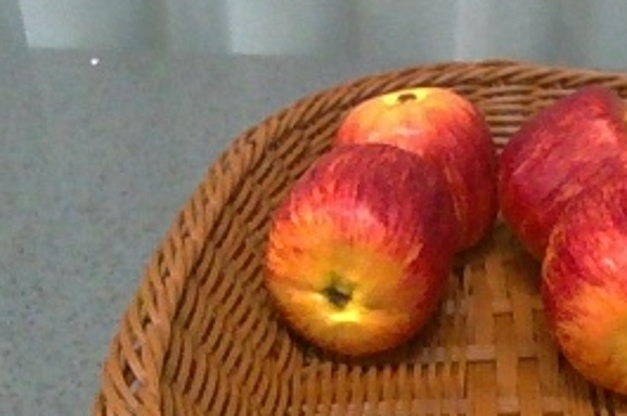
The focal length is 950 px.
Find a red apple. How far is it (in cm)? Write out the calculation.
Position in the image: (438, 124)
Endpoints: (373, 97), (495, 198)
Apparent size = √((495 - 373)² + (198 - 97)²) = 158 px
Physical size ≈ 6.2 cm
Distance = focal length × physical size / apparent size = 950 × 6.2 / 158 = 37.3 cm
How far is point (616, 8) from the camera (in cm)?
65.4
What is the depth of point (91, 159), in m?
0.504
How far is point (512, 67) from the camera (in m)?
0.442
